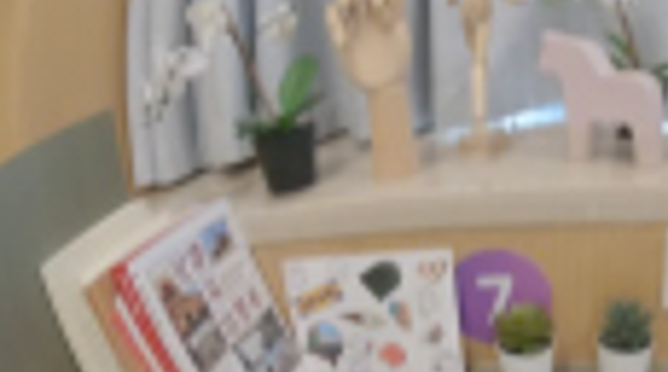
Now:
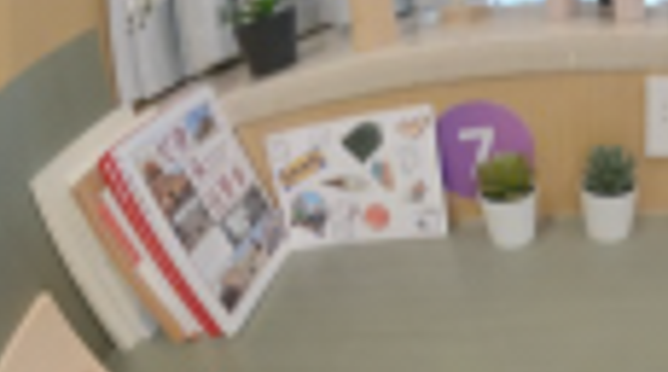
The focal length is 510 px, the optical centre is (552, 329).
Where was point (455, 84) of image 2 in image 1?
[476, 230]
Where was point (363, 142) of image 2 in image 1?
[380, 280]
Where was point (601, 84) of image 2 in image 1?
[620, 236]
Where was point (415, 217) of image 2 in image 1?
[431, 360]
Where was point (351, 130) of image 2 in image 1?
[369, 267]
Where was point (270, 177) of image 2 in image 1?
[286, 303]
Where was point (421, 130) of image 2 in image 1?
[439, 275]
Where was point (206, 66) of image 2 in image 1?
[223, 164]
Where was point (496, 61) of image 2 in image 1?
[518, 209]
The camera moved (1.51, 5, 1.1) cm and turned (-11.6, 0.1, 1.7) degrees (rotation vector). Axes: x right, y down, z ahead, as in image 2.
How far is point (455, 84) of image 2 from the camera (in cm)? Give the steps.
In image 1: (476, 230)
Lens distortion: too large to triangulate
Depth ≈ 47.6 cm
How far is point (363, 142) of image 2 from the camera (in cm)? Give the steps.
In image 1: (380, 280)
Lens distortion: too large to triangulate
Depth ≈ 50.9 cm
